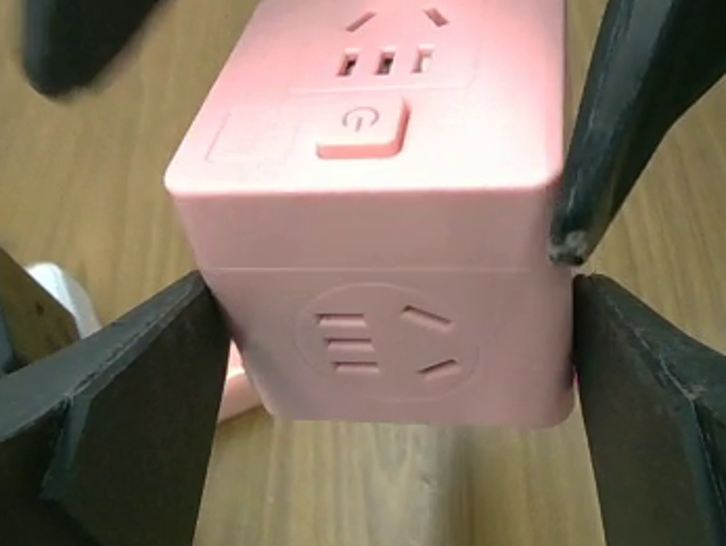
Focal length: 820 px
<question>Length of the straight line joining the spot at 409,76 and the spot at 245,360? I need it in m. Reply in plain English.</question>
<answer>The spot at 245,360 lies at a distance from the spot at 409,76 of about 0.06 m.</answer>
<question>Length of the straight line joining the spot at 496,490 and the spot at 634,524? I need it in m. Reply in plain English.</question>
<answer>The spot at 634,524 lies at a distance from the spot at 496,490 of about 0.17 m.</answer>
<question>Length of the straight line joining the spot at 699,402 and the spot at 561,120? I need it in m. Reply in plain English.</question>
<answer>The spot at 561,120 lies at a distance from the spot at 699,402 of about 0.05 m.</answer>
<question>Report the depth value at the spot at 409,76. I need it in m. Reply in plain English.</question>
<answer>The range from the camera to the spot at 409,76 is 0.13 m.</answer>
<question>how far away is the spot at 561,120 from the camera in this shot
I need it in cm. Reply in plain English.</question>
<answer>From the lens, the spot at 561,120 is about 12 cm away.</answer>
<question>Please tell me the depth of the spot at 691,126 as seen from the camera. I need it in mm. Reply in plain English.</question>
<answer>From where the picture was taken, the spot at 691,126 is about 326 mm away.</answer>
